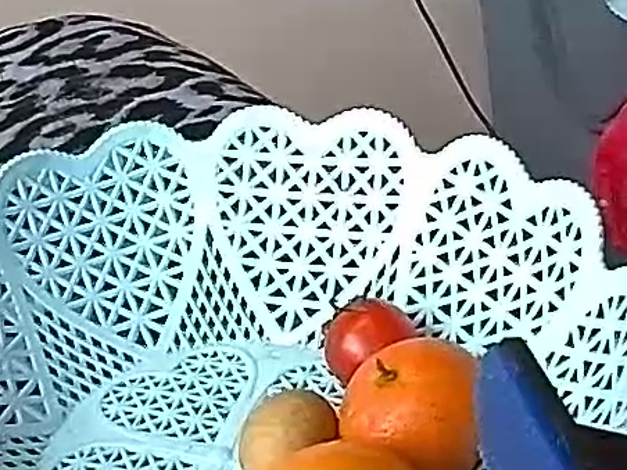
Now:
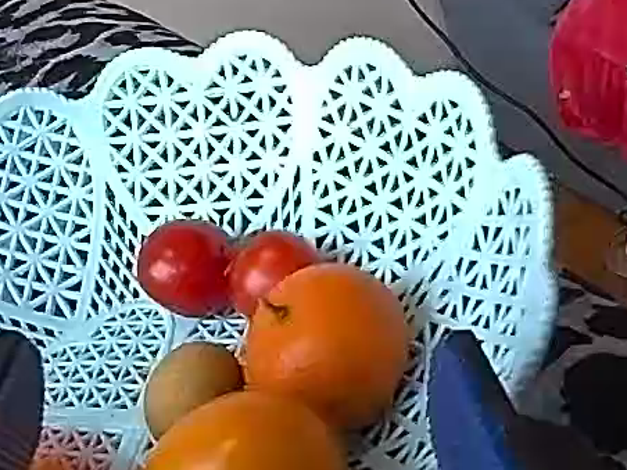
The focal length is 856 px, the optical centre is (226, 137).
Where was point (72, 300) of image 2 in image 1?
[156, 331]
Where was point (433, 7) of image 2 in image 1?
[485, 102]
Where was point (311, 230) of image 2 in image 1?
[403, 305]
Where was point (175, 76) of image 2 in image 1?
[294, 139]
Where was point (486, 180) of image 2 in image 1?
[588, 285]
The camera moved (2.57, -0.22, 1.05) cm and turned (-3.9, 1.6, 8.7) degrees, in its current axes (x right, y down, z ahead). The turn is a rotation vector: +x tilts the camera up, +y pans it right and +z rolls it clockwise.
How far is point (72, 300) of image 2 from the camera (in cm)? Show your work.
Same point in image 1: (156, 331)
Lens distortion: small
Corrected for the turn = (156, 331) rotated by (3.9, -1.6, -8.7) degrees = (159, 281)
Shift in x = 159 - 72 = 87 px
Pixels from centre = 159 - 226 = -67 px
Depth = (focal length * move right - pixels from centre * move ahead) / shift = (856 * 2.57 - (-67) * 1.05) / 87 = (2199.92 - (-70.35)) / 87 = 2270.27 / 87 = 26.1 cm
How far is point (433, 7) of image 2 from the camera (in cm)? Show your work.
Same point in image 1: (485, 102)
Lens distortion: too large to triangulate
Depth: about 144.8 cm
